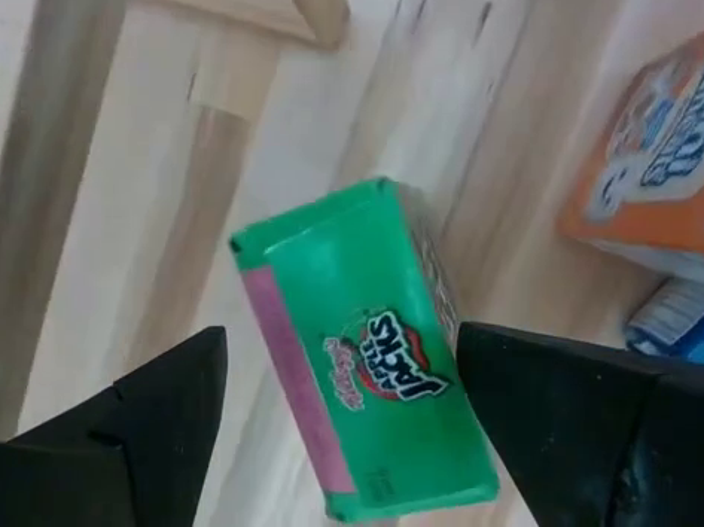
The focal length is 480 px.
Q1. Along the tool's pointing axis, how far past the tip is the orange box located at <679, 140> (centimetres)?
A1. 3.7cm

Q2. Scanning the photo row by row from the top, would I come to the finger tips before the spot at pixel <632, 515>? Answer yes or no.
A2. yes

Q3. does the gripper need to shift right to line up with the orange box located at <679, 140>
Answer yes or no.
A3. yes

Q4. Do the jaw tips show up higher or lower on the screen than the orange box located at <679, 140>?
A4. lower

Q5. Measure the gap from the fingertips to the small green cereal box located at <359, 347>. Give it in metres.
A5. 0.006m

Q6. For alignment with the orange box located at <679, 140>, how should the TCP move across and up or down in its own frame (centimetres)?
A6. right by 9.4cm / up by 4.3cm

